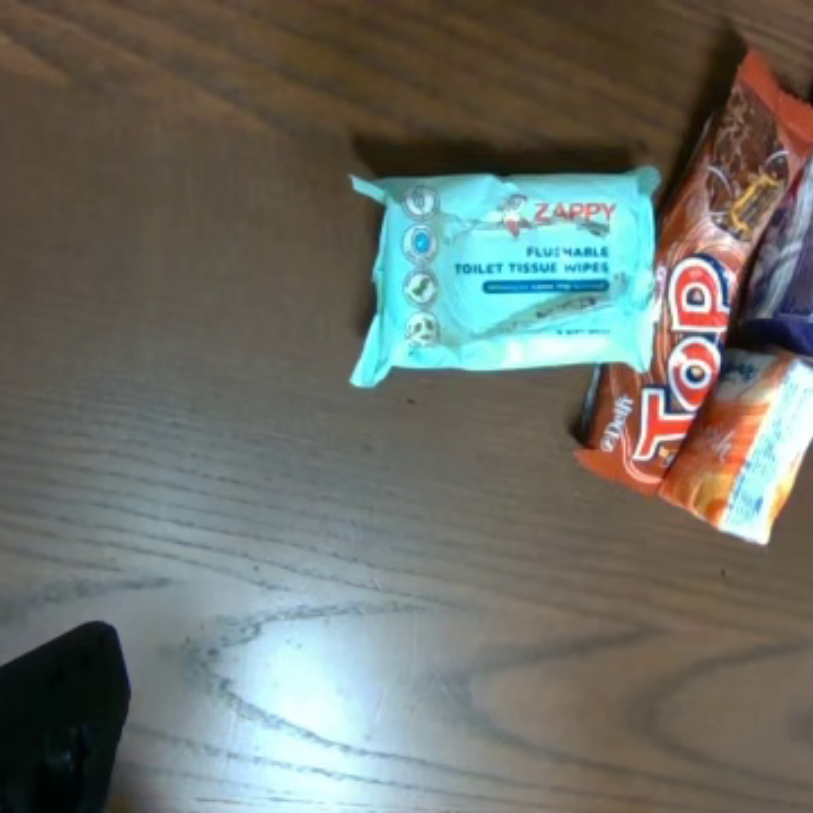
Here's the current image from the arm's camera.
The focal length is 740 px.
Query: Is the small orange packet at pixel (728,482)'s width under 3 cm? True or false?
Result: False.
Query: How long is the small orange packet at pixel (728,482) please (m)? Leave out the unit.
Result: 0.072
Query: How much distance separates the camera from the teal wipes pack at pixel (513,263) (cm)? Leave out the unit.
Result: 27.5
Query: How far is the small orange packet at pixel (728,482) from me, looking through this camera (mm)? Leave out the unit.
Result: 287
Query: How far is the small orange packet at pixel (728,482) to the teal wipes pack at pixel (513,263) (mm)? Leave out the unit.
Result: 119
